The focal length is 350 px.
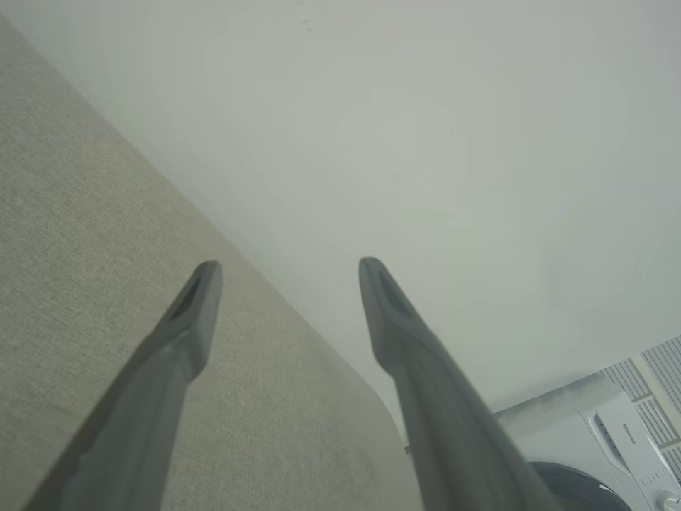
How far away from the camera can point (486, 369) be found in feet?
3.540

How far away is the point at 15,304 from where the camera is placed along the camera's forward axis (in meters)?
0.171

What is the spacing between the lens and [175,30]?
0.457 m

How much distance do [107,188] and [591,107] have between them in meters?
0.794

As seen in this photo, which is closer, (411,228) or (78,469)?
(78,469)

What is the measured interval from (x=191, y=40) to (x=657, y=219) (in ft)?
3.474

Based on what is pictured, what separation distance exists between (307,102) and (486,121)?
0.326 meters

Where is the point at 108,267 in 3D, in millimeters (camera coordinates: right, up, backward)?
(-173, -10, -241)

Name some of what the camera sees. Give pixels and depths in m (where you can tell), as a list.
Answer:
- pale wall [422,141]: 0.632 m
- dark round door [580,485]

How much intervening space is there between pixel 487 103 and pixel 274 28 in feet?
1.252

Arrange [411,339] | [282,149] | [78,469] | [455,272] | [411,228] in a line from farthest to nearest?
[455,272] → [411,228] → [282,149] → [411,339] → [78,469]

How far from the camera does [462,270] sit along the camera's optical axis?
0.833m

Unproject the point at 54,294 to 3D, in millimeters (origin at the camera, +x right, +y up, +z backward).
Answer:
(-174, -25, -193)

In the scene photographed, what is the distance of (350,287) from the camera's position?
0.793 m

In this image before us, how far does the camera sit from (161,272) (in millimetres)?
291

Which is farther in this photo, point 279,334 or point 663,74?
point 663,74

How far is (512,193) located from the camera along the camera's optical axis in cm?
73.7

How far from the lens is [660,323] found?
1.087m
